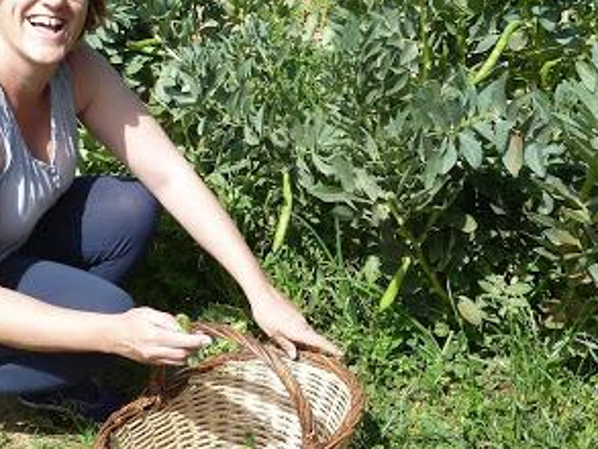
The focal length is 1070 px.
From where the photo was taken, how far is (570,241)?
208cm

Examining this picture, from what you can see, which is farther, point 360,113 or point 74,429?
point 74,429

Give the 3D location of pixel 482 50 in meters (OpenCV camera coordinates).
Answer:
(0.40, -0.38, 2.32)

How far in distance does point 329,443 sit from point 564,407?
2.31 ft

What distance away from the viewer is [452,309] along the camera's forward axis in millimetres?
2469

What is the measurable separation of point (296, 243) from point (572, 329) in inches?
28.8

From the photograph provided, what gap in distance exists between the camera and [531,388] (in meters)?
2.32

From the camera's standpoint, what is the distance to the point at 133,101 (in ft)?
7.61

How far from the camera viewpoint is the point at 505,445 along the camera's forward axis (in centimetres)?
227

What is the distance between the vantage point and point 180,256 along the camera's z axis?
9.65 ft

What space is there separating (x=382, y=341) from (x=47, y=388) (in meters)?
0.76

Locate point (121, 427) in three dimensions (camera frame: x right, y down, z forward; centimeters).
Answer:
(-34, 38, 204)

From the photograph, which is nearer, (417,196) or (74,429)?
(417,196)

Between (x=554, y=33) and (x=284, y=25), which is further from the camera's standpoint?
(x=284, y=25)

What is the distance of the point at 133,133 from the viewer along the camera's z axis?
2.29 m

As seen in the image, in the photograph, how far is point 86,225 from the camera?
8.01 feet

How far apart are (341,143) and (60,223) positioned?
74 cm

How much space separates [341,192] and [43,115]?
0.63 m

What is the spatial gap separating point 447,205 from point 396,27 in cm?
37

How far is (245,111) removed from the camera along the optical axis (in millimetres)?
2366

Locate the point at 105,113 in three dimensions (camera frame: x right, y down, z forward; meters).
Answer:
(-0.42, -0.24, 2.29)
